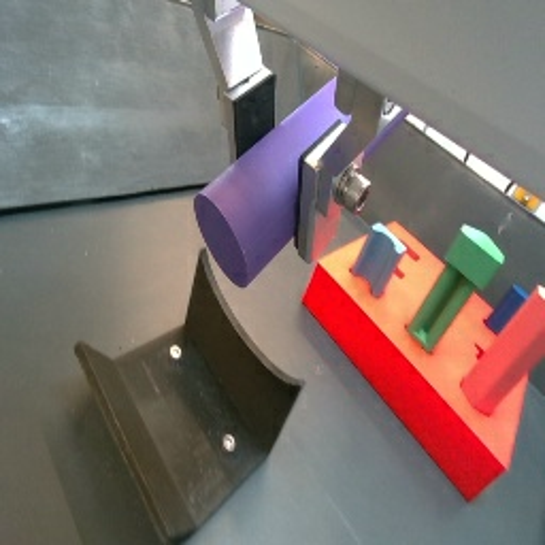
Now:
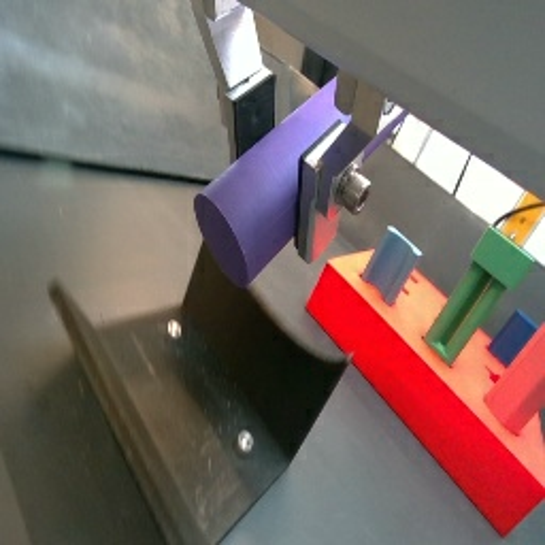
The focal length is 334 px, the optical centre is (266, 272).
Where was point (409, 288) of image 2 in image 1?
[405, 270]
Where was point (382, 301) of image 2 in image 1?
[369, 294]
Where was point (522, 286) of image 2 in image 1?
[531, 252]
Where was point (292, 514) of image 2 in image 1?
[267, 495]
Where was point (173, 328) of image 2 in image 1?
[174, 351]
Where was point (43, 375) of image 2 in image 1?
[79, 404]
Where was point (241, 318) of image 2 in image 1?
[226, 342]
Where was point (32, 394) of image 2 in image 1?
[72, 421]
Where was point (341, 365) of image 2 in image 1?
[297, 387]
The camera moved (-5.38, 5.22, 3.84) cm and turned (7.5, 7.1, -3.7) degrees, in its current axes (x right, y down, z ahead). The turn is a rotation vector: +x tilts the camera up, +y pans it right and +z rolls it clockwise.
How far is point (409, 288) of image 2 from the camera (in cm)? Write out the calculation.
Match in image 1: (405, 270)
Lens distortion: small
Corrected for the turn = (405, 270) rotated by (-7.5, -7.1, 3.7) degrees = (358, 321)
Disparity in x = 358 - 409 = -51 px
Pixels from centre = 358 - 266 = 92 px
Depth = (focal length * move right - pixels from centre * move ahead) / disparity = (334 * (-5.38) - 92 * 3.84) / (-51) = (-1796.92 - 353.28) / (-51) = -2150.2 / (-51) = 42.2 cm
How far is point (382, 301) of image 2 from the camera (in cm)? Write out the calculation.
Match in image 1: (369, 294)
Lens distortion: small, but non-square pixels can throw off triangulation
Depth by eye: about 34.7 cm
